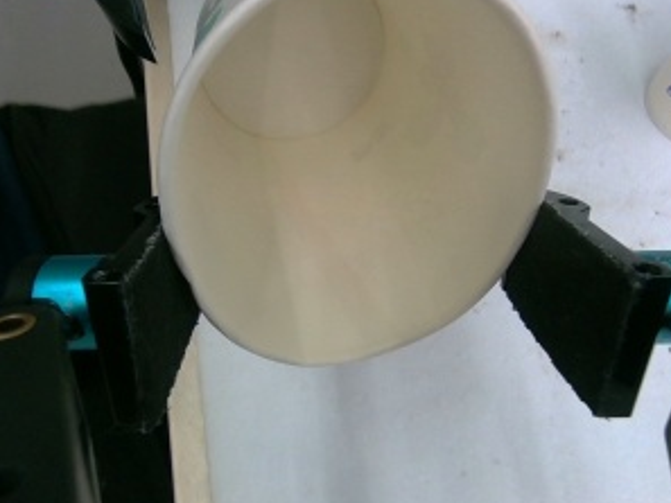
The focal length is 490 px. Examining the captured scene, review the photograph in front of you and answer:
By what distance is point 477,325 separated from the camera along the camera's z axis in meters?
0.21

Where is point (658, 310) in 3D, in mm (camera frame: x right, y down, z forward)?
(48, 9, 75)

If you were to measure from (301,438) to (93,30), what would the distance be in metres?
1.17

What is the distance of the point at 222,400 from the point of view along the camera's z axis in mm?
198

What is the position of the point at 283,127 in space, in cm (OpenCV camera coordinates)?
(-1.5, -3.5, 13.9)

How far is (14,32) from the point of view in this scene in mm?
1058

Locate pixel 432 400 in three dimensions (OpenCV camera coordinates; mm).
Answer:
(39, 61, 202)

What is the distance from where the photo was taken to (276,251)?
0.11 metres

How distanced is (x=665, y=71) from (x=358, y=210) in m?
0.21

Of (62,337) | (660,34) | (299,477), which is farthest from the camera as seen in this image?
(660,34)

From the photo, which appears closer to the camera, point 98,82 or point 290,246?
point 290,246

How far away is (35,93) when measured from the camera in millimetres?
1002

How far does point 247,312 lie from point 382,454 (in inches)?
5.00

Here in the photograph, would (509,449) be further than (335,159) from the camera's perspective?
Yes

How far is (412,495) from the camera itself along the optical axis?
0.19 metres

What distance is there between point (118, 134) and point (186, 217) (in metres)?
0.32

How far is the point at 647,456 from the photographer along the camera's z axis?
198 mm

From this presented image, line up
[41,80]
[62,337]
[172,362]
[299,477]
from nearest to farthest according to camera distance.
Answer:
[62,337] < [172,362] < [299,477] < [41,80]

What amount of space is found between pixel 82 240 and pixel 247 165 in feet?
0.83

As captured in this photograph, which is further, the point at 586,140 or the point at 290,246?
the point at 586,140

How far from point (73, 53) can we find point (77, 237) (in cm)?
92.4

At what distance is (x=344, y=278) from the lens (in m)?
0.11

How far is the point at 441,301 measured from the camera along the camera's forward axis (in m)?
0.10
